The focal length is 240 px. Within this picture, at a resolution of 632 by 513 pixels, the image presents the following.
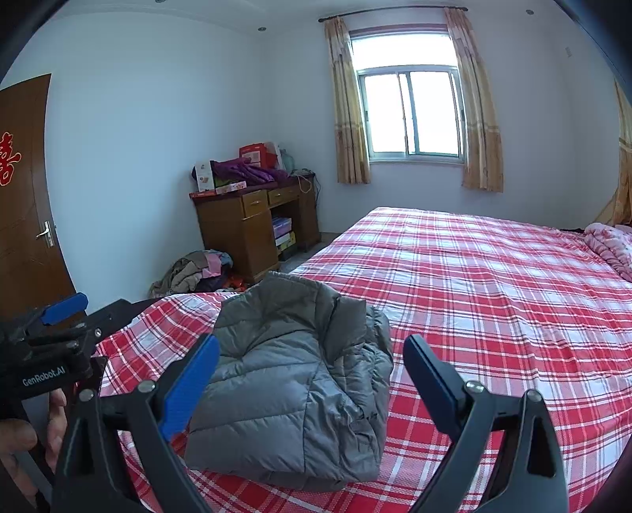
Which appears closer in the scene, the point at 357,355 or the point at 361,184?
the point at 357,355

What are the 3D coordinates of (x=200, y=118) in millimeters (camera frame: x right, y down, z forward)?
(-928, -1306, 1634)

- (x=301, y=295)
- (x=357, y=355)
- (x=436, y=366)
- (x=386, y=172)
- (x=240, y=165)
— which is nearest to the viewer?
(x=436, y=366)

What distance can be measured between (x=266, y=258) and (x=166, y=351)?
5.115 ft

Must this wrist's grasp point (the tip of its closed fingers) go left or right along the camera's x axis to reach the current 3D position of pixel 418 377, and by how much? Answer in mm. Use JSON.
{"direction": "right", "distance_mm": 49}

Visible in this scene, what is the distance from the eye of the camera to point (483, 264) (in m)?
0.62

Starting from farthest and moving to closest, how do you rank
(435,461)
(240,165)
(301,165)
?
1. (301,165)
2. (240,165)
3. (435,461)

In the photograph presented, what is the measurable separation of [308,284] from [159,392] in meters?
0.39

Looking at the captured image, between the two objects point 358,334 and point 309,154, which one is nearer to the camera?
point 358,334

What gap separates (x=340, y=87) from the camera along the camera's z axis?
182.5cm

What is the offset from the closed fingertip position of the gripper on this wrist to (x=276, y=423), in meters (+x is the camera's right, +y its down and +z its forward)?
(-0.034, 0.119, 0.082)

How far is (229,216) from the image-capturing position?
1707 millimetres

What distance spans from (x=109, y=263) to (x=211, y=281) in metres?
0.78

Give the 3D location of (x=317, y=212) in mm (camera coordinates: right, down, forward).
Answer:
(99, -631, 2622)

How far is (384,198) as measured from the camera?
86.38 inches

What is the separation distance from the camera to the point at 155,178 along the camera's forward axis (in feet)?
4.75

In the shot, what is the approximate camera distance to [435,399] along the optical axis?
79mm

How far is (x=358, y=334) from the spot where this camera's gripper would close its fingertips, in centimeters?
26.9

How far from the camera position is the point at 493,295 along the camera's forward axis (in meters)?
0.48

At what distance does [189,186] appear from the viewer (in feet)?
5.67

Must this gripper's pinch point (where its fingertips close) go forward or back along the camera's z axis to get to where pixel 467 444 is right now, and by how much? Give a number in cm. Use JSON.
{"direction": "back", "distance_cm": 8.3}

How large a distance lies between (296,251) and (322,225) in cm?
45.4

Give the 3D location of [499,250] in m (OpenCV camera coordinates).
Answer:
(0.729, -0.076, 0.717)

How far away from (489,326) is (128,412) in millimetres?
552

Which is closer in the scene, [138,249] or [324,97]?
[138,249]

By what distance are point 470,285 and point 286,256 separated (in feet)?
6.23

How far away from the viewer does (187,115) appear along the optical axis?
4.994ft
